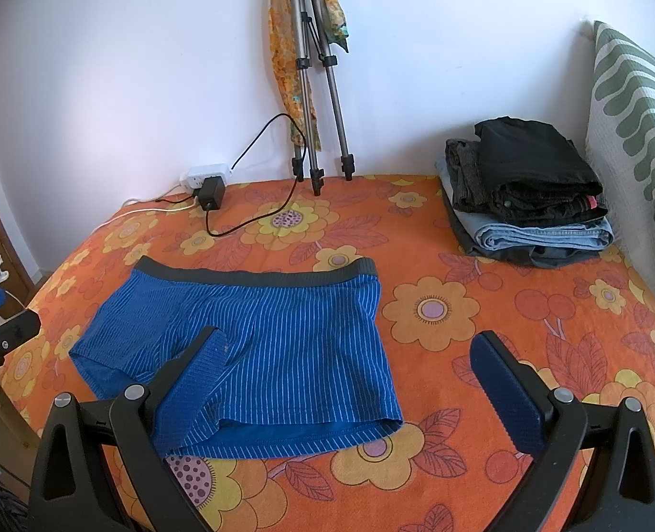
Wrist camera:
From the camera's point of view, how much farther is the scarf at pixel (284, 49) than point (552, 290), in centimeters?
13.8 centimetres
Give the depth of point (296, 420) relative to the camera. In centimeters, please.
21.5 centimetres
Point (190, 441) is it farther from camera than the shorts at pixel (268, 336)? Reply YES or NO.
NO
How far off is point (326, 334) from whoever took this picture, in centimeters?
27.5 centimetres
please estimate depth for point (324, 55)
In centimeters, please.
42.3 centimetres
